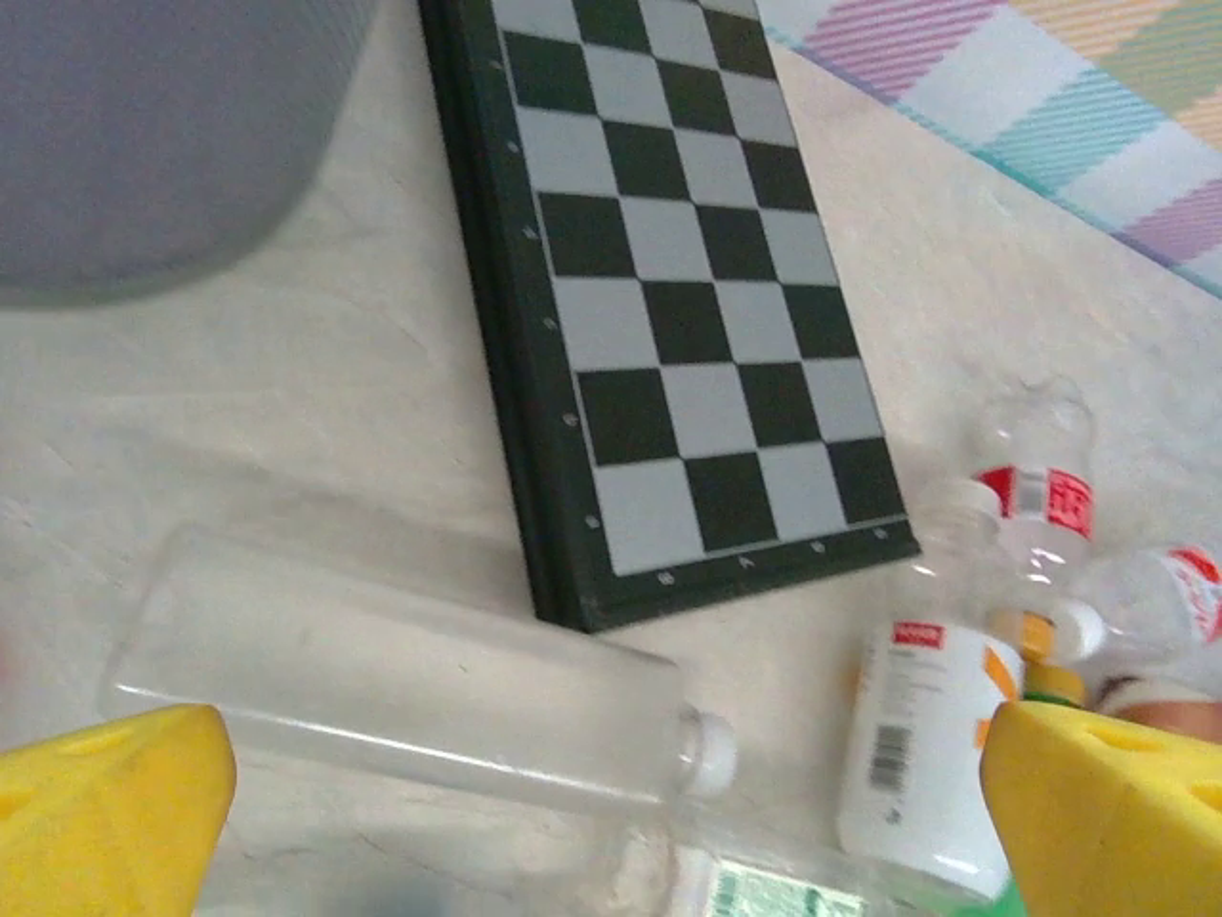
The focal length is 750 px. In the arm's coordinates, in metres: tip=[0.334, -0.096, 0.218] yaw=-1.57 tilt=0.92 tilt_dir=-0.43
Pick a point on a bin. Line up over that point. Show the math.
Bin: at (153, 134)
Spot straight below the gripper: (365, 741)
Offset right in the image ~ -0.074 m
Offset up in the image ~ 0.136 m
Image right, in the arm's axes = (cos(yaw), sin(yaw)) = (cos(-1.57), sin(-1.57)) = (0.001, -1.000)
Image up, in the arm's axes = (-sin(yaw), cos(yaw)) = (1.000, 0.001)
Move = offset right * image right + offset up * image up = -0.074 * (0.001, -1.000) + 0.136 * (1.000, 0.001) = (0.136, 0.074) m
Target = tip + move = (0.334, -0.096) + (0.136, 0.074) = (0.470, -0.022) m
Length of the move = sqrt(0.136**2 + 0.074**2) = 0.155 m
Lined up to begin with (within 0.02 m)? 0.155 >= 0.02, so no
